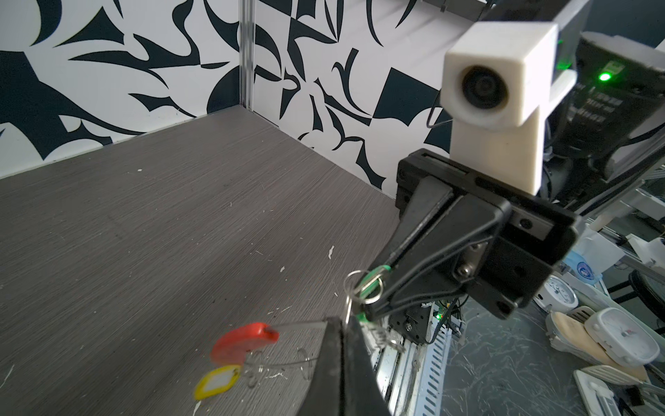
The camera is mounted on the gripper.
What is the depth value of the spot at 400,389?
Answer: 0.371 m
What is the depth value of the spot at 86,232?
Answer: 0.400 m
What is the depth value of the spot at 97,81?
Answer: 0.500 m
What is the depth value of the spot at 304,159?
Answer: 0.722 m
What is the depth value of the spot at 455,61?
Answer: 0.093 m
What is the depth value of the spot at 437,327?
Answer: 0.424 m
